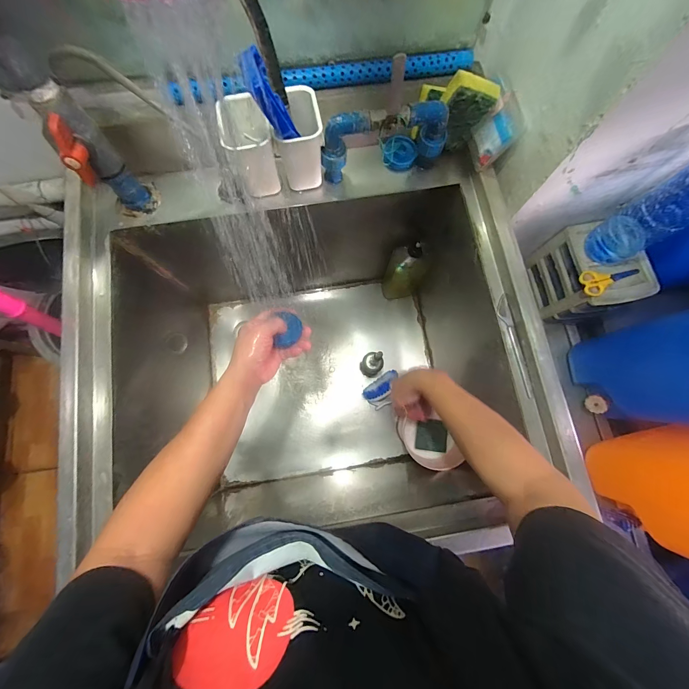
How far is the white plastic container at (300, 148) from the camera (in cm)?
48.7
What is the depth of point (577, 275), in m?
0.58
